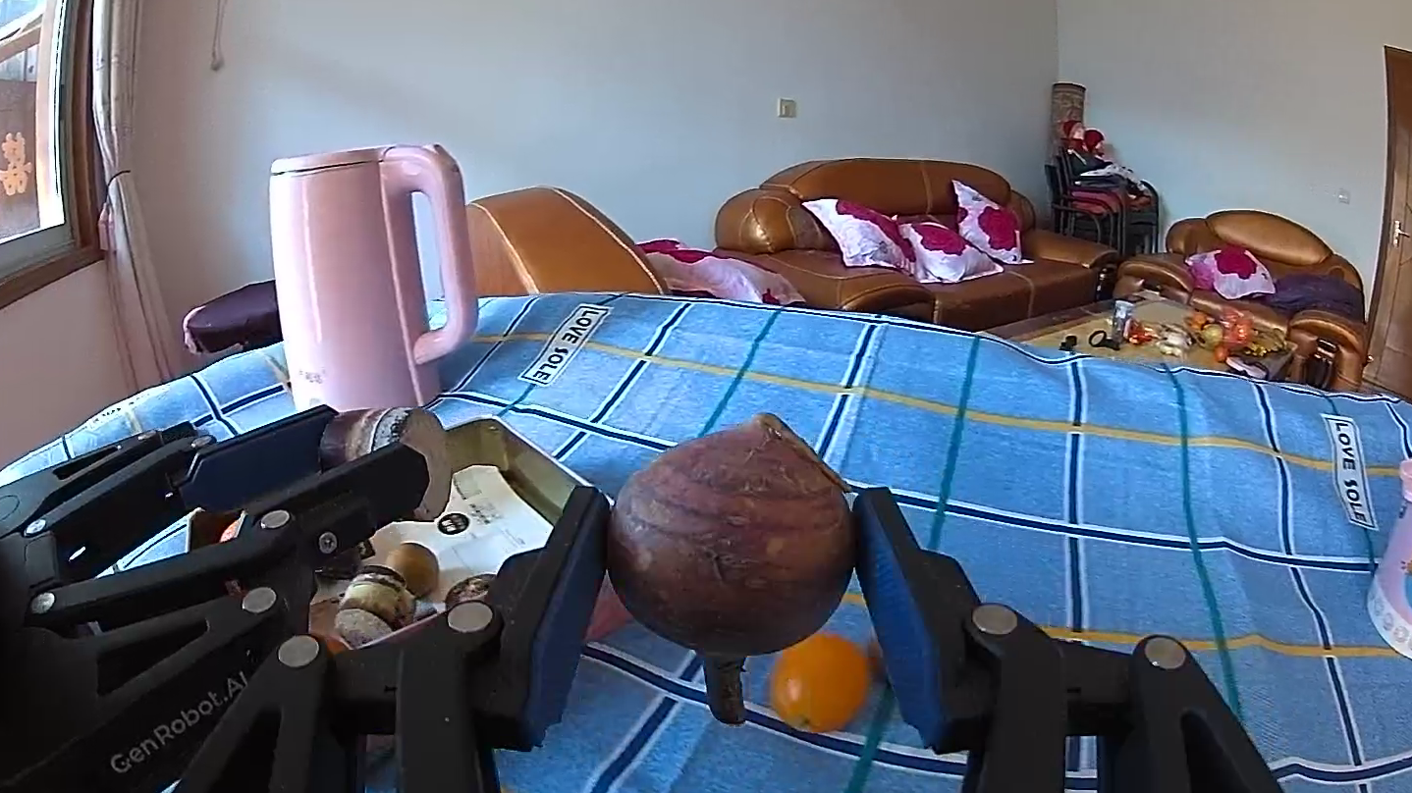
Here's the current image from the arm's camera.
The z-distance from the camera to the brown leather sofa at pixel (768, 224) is 2.46 metres.
